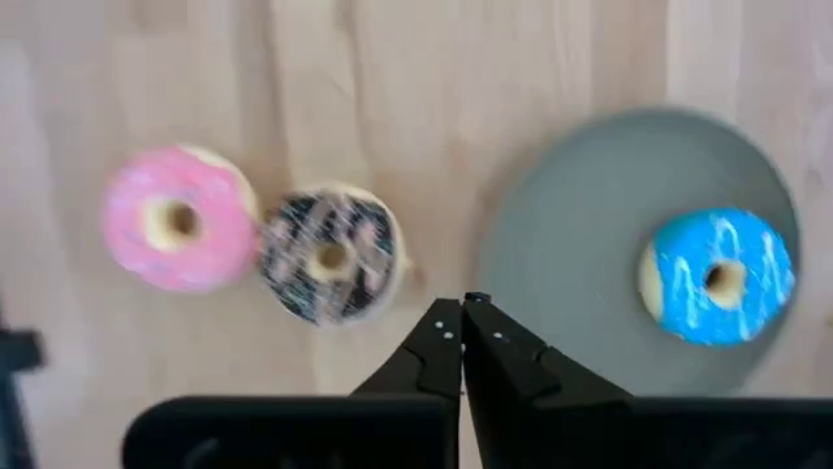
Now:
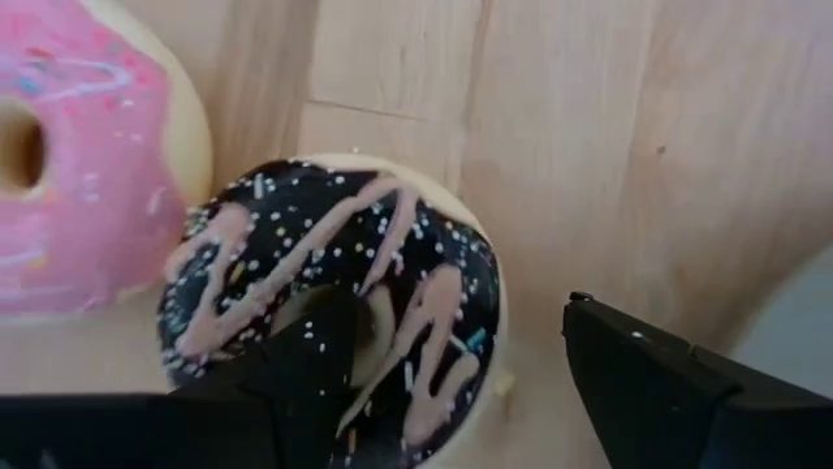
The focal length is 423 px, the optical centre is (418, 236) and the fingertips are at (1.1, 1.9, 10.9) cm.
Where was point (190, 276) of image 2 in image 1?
[268, 248]
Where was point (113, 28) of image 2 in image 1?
[210, 163]
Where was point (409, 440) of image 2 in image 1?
[369, 290]
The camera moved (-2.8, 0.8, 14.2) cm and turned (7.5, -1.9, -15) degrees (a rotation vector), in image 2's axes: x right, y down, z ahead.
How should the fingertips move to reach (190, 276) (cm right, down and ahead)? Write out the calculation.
Match in image 1: (268, 248)
Lens distortion: small
With the camera's turn undone = (268, 248) rotated by (-7.5, 1.9, 15) degrees = (277, 265)
Disparity in x = 277 - 190 = 87 px
Pixels from centre = 277 - 418 = -141 px
Depth = (focal length × move right - pixels from centre × move ahead) / disparity = (423 × (-2.8) - (-141) × 14.2) / 87 = (-1184.4 - (-2002.2)) / 87 = 817.8 / 87 = 9.4 cm
Right of the camera = (x - centre x) × depth / focal length = (190 - 418) × 9.4 / 423 = -5.1 cm
Down from the camera = (y - centre y) × depth / focal length = (276 - 236) × 9.4 / 423 = 0.9 cm
Offset = (right, down, depth) - fingertips = (-5.1, 0.9, 9.4) - (1.1, 1.9, 10.9) = (-6.2, -1.0, -1.5) cm
Would the fingertips close on that exact spot? no
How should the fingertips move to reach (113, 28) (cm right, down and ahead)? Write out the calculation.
Match in image 1: (210, 163)
Lens distortion: small
With the camera's turn undone = (210, 163) rotated by (-7.5, 1.9, 15) degrees = (249, 172)
Disparity in y = 172 - 28 = 144 px
Pixels from centre = 172 - 236 = -64 px
Depth = (focal length × move down - pixels from centre × move ahead) / disparity = (423 × 0.8 - (-64) × 14.2) / 144 = (338.4 - (-908.8)) / 144 = 1247.2 / 144 = 8.7 cm
Right of the camera = (x - centre x) × depth / focal length = (113 - 418) × 8.7 / 423 = -6.3 cm
Down from the camera = (y - centre y) × depth / focal length = (28 - 236) × 8.7 / 423 = -4.3 cm
Offset = (right, down, depth) - fingertips = (-6.3, -4.3, 8.7) - (1.1, 1.9, 10.9) = (-7.4, -6.2, -2.2) cm
Would the fingertips close on that exact spot? no
